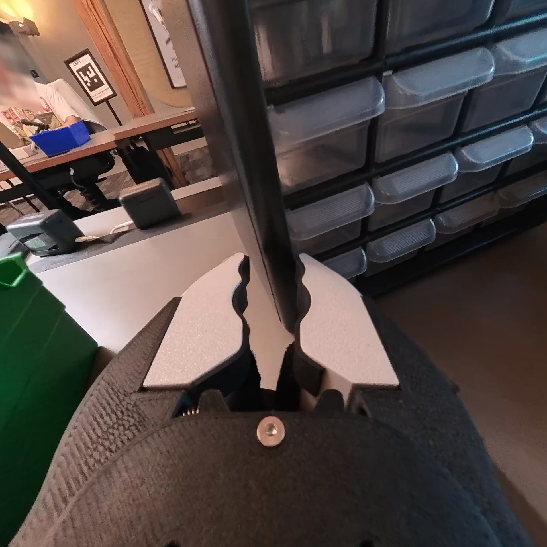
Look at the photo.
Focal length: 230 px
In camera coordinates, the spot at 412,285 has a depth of 8.1 in.
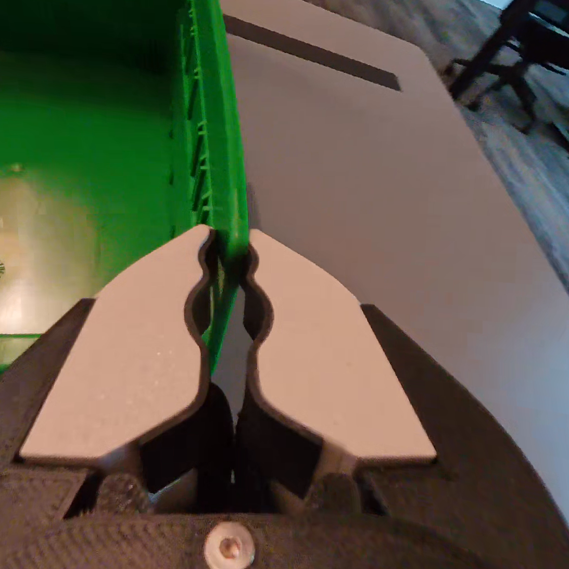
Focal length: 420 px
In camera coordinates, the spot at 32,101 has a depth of 10.3 in.
